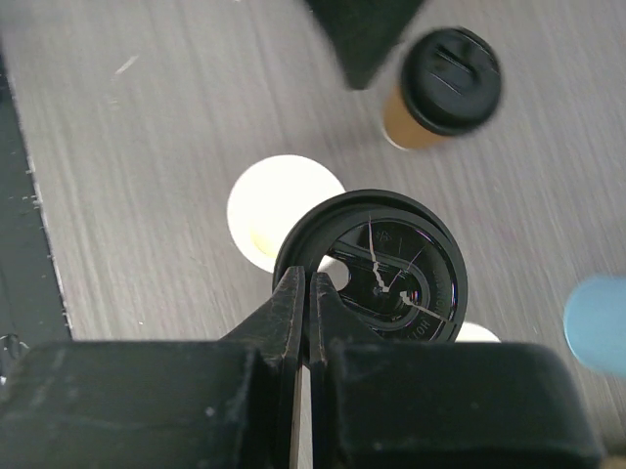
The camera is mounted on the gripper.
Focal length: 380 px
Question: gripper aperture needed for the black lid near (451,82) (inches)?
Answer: 3.1in

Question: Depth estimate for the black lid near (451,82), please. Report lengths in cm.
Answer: 29.3cm

